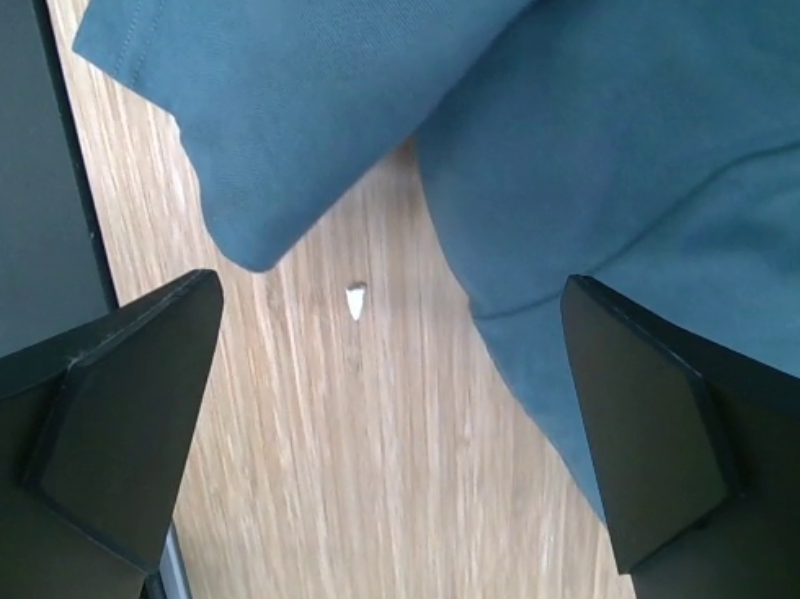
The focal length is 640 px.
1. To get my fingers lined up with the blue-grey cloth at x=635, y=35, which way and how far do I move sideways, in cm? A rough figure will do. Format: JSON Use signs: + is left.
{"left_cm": -6}
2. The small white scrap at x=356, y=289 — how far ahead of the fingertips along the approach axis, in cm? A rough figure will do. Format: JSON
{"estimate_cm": 4}
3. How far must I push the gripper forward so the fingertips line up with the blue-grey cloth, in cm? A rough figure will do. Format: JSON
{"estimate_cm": 5}
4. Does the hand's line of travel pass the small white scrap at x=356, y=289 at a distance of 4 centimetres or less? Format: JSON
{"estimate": false}
